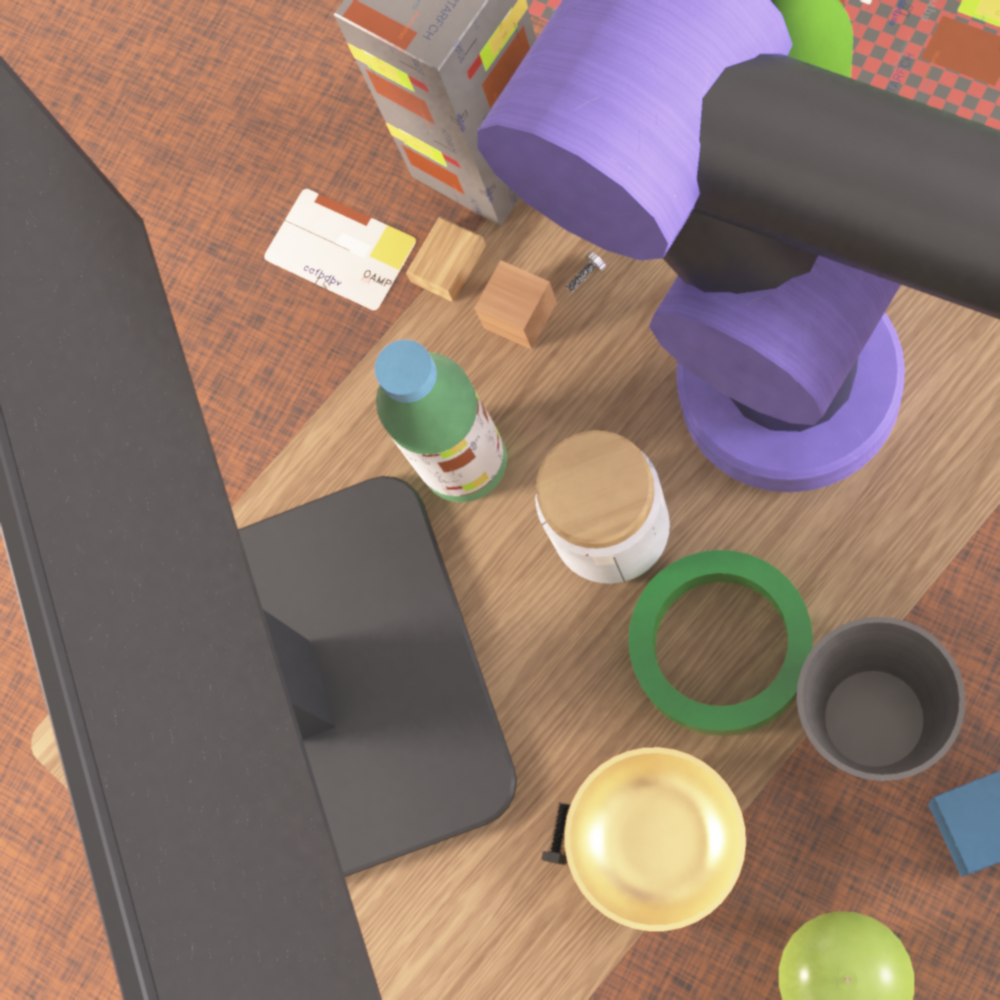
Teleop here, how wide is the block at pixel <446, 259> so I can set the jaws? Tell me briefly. Approximately 3.4 centimeters.
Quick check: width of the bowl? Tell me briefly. About 9.8 centimeters.
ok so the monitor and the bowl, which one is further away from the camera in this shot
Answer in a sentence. My answer is the bowl.
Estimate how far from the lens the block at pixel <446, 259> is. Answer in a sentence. The block at pixel <446, 259> sits about 106.7 centimeters away.
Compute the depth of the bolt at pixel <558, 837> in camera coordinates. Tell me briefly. 97.0 centimeters, roughly.
